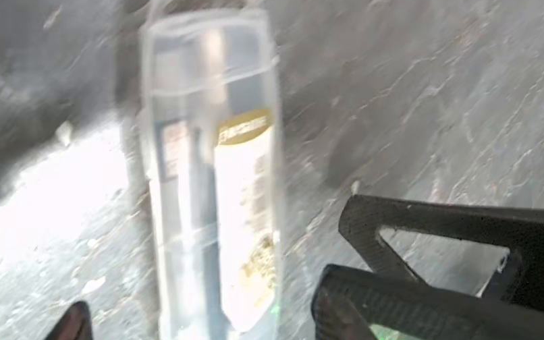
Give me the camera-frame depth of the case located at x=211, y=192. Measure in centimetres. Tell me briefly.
14.4 centimeters.

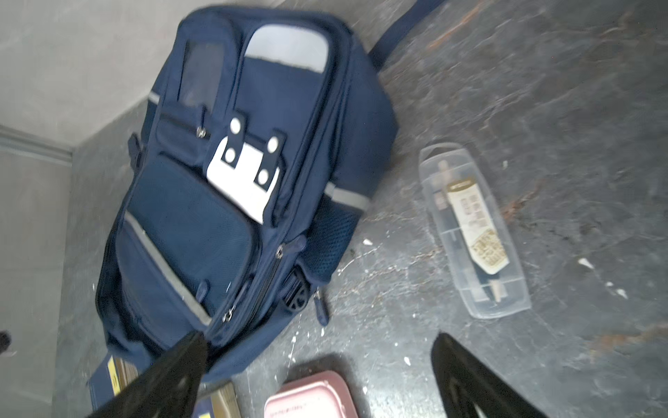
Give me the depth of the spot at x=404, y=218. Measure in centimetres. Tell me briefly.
22.9 centimeters.

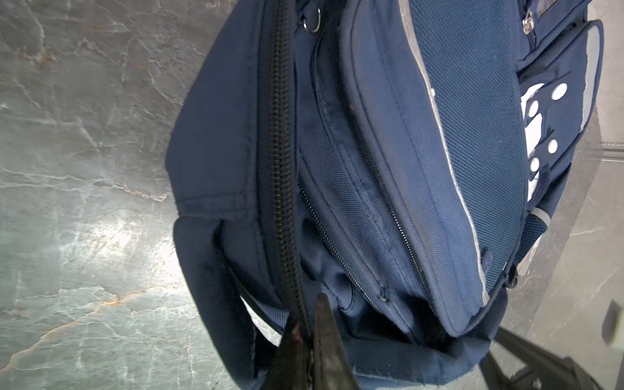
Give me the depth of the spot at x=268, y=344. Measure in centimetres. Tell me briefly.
9.9 centimeters.

